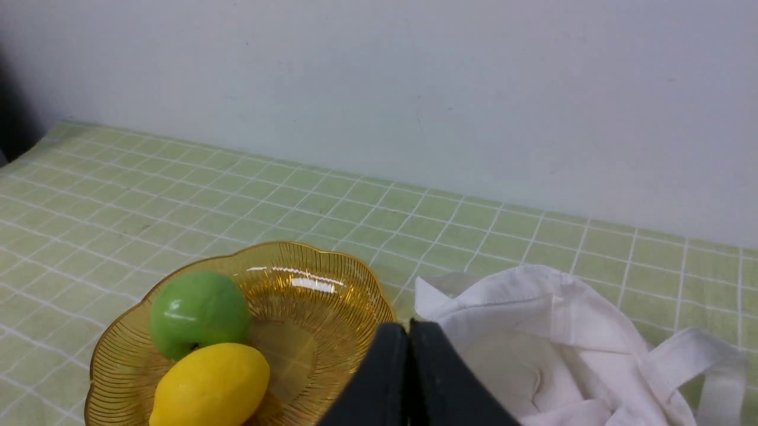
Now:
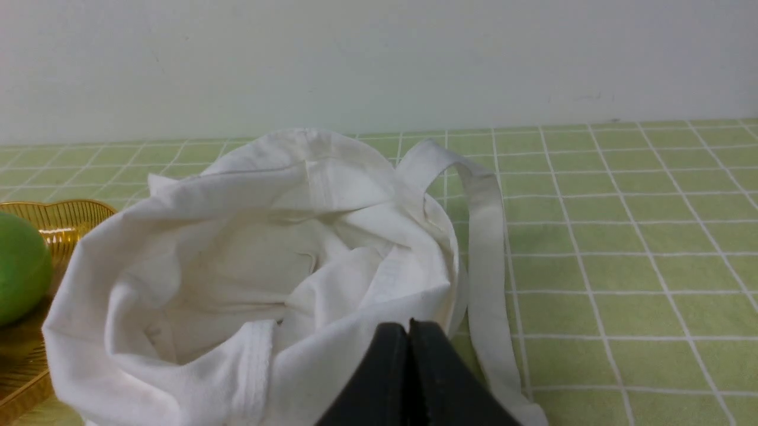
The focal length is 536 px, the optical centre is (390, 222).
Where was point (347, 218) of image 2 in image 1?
[580, 353]
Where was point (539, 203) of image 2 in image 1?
out of view
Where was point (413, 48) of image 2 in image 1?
[672, 158]
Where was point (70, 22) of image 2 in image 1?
[358, 83]
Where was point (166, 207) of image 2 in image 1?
hidden
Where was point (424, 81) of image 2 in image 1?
[676, 189]
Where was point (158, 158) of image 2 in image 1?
[402, 205]
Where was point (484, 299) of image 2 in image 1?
out of view
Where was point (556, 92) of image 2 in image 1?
out of view
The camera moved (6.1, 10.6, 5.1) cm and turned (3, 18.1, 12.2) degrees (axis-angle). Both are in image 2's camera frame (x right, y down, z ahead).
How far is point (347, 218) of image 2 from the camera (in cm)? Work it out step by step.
Match in image 1: (580, 353)
Lens distortion: small
With the camera's turn undone = (580, 353) rotated by (-3, -18.1, -12.2) degrees = (430, 350)
Shift in y = 350 - 218 = 132 px
Pixels from centre = 350 - 222 = 128 px
Depth = (focal length * move down - pixels from centre * move ahead) / shift = (536 * 10.6 - 128 * 5.1) / 132 = (5681.6 - 652.8) / 132 = 5028.8 / 132 = 38.1 cm
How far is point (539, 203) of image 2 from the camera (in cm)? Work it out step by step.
Match in image 1: out of view, so can't triangulate
Depth: about 46.8 cm
